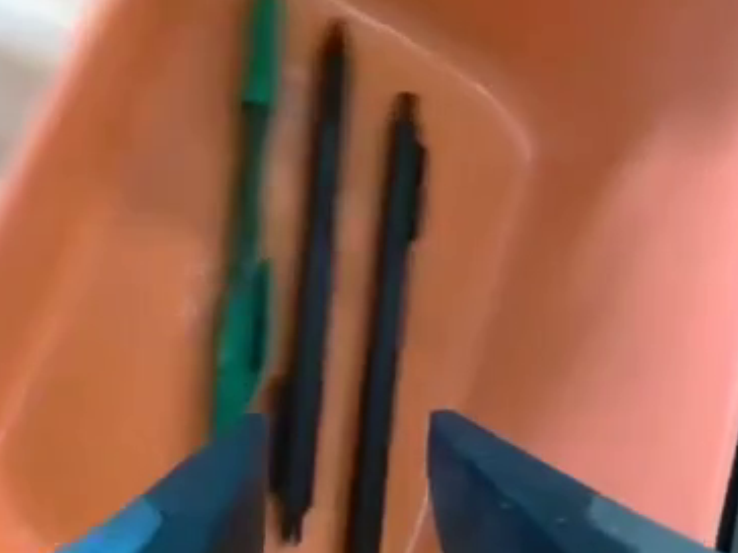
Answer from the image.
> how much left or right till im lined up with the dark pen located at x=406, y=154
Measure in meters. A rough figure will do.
0.02 m right
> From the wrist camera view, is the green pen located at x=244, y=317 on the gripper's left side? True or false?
true
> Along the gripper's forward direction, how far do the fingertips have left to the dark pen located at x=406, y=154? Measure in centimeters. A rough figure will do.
11 cm
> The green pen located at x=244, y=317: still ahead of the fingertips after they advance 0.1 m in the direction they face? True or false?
false
